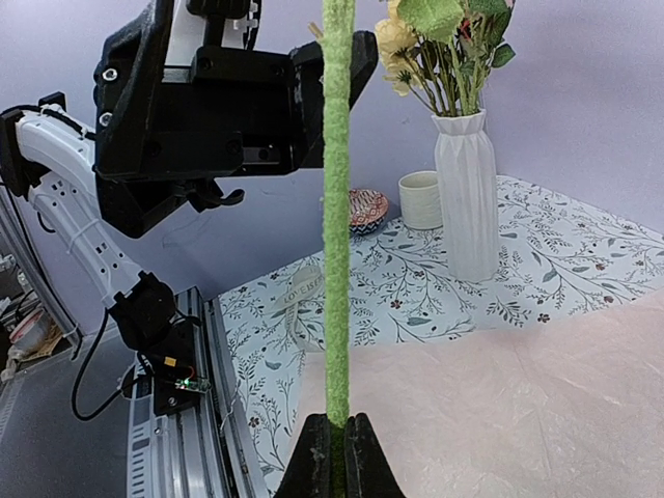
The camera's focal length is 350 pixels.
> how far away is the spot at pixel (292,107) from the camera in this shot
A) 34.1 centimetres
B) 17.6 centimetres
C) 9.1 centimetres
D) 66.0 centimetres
B)
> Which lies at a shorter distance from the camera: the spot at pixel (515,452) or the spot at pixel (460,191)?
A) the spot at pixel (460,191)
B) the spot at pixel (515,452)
B)
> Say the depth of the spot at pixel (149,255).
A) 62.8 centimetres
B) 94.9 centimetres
A)
